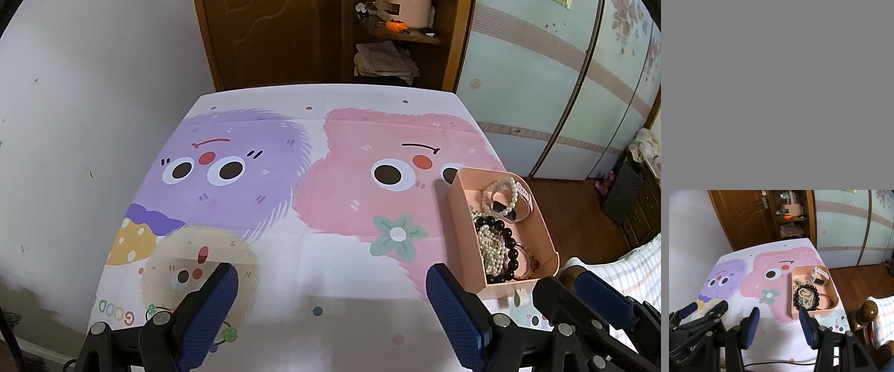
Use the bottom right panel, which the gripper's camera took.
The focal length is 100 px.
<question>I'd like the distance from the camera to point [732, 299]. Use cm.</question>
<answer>Approx. 34.7 centimeters.</answer>
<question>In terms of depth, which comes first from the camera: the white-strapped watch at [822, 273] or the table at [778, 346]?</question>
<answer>The table.</answer>
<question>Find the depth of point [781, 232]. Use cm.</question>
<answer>Approx. 116.7 centimeters.</answer>
